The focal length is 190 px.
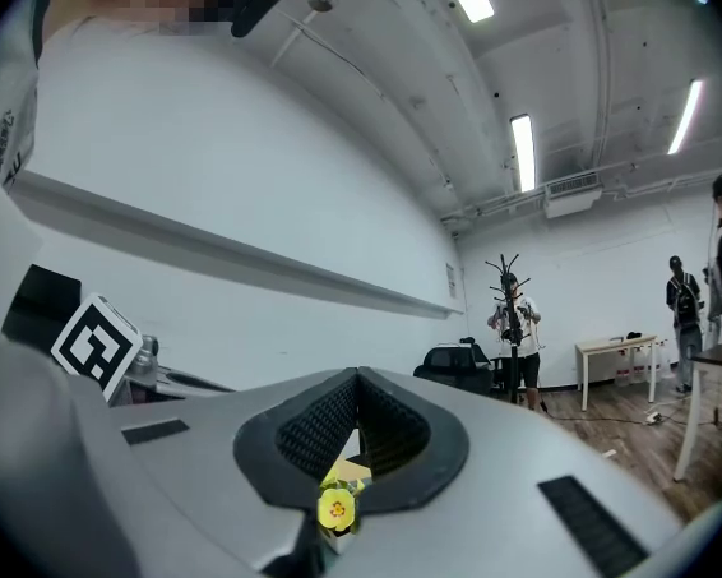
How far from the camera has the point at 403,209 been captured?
214.4 centimetres

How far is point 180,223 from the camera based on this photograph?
61.5 cm

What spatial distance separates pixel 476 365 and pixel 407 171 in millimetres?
2399

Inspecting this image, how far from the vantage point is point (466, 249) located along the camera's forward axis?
3.661 meters

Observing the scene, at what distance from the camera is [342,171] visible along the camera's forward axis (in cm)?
143.5

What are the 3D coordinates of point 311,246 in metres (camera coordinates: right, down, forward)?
(-0.295, -0.251, 1.115)

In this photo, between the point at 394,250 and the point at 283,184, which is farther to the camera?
the point at 394,250

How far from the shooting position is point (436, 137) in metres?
1.883

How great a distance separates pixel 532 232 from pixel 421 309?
2.720 metres

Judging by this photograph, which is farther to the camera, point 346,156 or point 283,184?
point 346,156

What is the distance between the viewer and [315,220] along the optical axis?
1.164 meters

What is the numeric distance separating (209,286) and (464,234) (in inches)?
168.75

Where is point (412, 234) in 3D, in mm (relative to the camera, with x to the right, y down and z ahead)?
(621, -651, 2205)

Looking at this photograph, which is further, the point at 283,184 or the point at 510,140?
the point at 510,140

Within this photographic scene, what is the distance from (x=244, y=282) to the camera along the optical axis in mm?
931

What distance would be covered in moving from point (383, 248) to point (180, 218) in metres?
1.448

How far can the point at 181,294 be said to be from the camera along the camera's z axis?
695 mm

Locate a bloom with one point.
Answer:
(334, 509)
